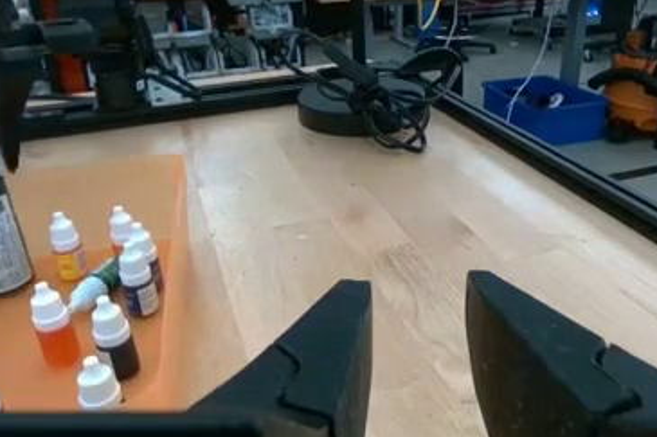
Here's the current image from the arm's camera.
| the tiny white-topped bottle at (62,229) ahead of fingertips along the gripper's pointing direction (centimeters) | 25 |
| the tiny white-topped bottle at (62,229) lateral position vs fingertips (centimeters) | 21 left |
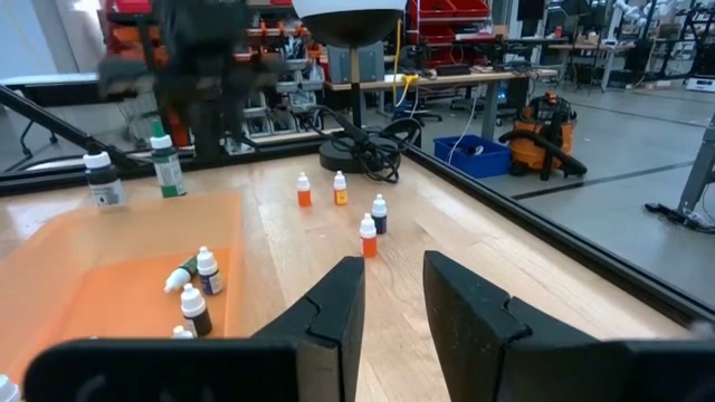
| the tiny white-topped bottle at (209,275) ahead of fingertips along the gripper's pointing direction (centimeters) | 20 |
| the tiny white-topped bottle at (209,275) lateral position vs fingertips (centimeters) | 15 left |
